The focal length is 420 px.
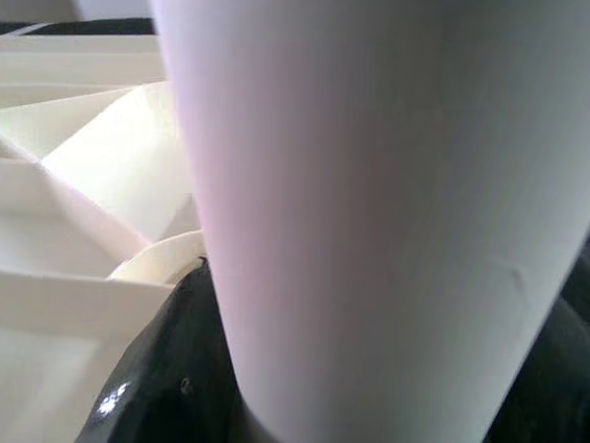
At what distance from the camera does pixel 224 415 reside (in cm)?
6.3

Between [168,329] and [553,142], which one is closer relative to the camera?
[553,142]

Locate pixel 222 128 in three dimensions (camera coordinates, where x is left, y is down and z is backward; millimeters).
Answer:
(9, -11, -51)

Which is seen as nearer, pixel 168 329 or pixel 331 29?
pixel 331 29

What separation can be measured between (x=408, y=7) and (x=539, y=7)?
1.1 centimetres

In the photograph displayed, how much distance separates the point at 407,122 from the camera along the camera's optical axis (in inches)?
1.64

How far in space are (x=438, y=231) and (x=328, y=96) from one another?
19 millimetres

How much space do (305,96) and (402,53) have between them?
0.01 m

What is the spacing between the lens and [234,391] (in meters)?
0.07

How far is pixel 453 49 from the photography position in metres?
0.04

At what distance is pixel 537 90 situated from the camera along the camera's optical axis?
4.0 cm

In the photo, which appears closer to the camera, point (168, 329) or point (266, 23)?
point (266, 23)

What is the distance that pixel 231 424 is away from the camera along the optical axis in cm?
6.5

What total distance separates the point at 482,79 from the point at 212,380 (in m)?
0.05

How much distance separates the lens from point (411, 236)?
0.155 ft

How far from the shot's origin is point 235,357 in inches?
2.40

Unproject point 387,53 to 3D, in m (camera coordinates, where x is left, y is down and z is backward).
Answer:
(-0.009, -0.016, -0.040)

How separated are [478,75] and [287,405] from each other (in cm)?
4.5

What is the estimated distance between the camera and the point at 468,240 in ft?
0.16

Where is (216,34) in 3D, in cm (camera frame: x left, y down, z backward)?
(0.8, -2.0, -4.6)
